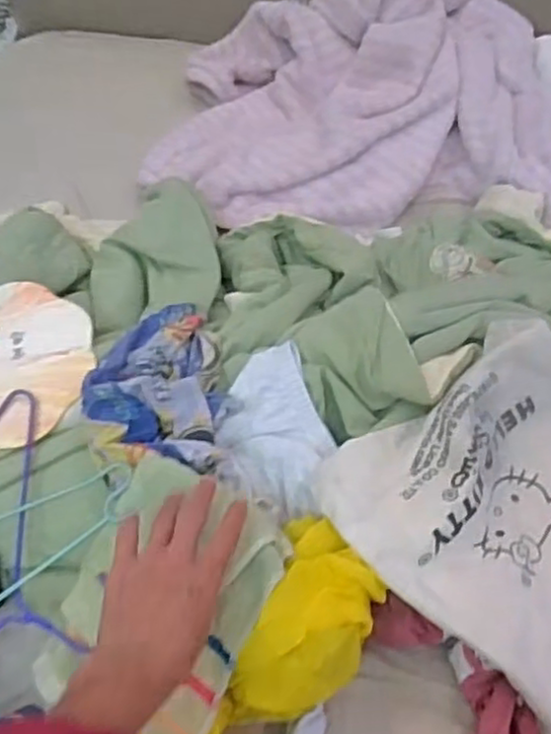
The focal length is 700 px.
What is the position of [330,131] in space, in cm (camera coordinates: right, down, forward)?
(8.7, -36.4, 112.6)

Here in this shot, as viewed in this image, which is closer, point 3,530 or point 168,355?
point 3,530

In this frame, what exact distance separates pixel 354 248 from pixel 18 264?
0.417m

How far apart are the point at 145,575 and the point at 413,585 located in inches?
9.27

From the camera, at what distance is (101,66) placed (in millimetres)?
1399

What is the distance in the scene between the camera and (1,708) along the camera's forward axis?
0.614m

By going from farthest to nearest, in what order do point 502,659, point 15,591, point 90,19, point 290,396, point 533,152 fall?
point 90,19 > point 533,152 > point 290,396 > point 15,591 > point 502,659

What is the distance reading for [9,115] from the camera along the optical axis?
137.7 cm

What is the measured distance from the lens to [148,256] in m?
0.914

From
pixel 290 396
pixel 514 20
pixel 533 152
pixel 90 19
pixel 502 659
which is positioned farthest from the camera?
pixel 90 19

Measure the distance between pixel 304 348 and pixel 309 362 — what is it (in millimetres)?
17

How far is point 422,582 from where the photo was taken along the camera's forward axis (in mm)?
577

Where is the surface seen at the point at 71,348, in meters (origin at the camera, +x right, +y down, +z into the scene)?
(-0.215, -0.018, 0.752)

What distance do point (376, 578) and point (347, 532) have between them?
4.8 cm

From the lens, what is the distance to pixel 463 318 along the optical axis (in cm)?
74.8

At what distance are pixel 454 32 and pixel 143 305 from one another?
0.765m

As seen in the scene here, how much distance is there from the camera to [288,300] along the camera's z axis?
0.836m

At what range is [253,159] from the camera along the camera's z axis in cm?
110.7

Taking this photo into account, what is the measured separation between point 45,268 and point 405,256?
0.466m

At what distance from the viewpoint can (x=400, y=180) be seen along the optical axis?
1087 mm

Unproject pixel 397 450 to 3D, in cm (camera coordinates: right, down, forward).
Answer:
(12.4, 8.5, 69.8)

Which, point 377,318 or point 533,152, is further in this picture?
point 533,152
